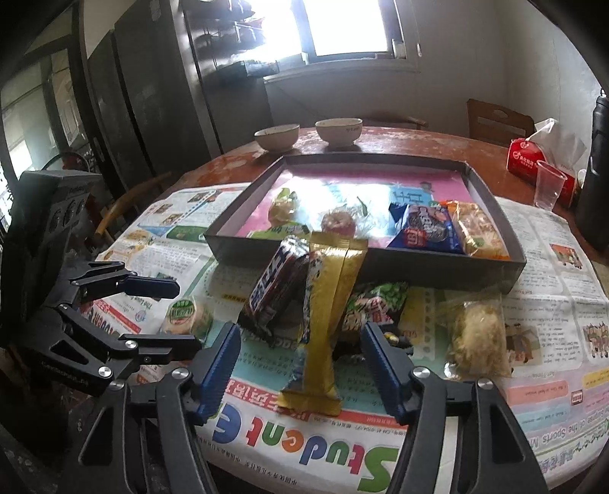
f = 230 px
I want the depth gap: how far behind the gold bar @ (329,315) is the shallow dark box @ (444,268)? Answer in millimetres. Just the number.
28
Find how much deeper the green-label round cake @ (185,315) is than the dark green packet @ (375,306) in this image. Answer in millimetres. Just the number.
27
Less than 300mm from the camera: is that where point (365,371) is? Answer yes or no.
yes
How far away does point (476,169) sit from the point where this was shot? Answer in millimetres. Just the number.
343
Answer this for the image: point (309,98) closer to the camera than point (128,296)? Answer yes or no.
no
What's the distance to point (357,455) from the camera position? Answer in millimetres. Just the number.
99
Depth check: which is nearer the camera, point (329,154) or point (221,87)?
point (329,154)
Estimate the true distance between the gold bar @ (329,315) and the shallow dark box @ (444,268). Answer in millimetres. Just the number.
101
